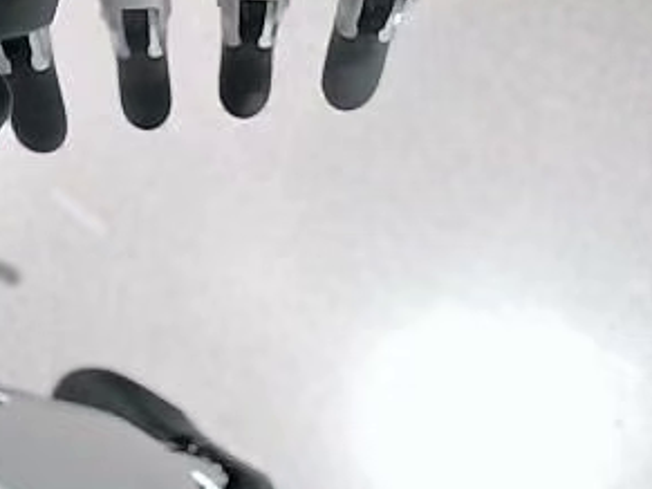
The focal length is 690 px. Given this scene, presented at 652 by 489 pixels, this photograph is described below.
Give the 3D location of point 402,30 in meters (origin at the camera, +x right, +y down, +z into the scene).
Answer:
(0.069, -0.196, 0.653)

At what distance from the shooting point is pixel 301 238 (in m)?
0.606

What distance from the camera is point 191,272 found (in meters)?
0.590

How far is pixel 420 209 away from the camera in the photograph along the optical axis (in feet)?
2.042

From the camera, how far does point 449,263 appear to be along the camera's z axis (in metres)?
0.616

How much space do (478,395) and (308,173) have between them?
232 mm

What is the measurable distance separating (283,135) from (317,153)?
1.35 inches

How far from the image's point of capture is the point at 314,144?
2.045 ft

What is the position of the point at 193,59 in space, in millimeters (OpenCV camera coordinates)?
(-122, -172, 626)

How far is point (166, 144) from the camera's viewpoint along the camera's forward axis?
0.608 metres

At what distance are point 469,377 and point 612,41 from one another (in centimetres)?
33.1

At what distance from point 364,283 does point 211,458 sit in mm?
194

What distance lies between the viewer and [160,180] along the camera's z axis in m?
0.601

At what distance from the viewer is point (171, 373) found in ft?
1.875

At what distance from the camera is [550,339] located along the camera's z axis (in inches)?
24.13

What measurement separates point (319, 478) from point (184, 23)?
1.388ft

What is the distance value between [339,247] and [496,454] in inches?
8.09

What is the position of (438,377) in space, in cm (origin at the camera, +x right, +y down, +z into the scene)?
(9.0, 11.1, 59.7)
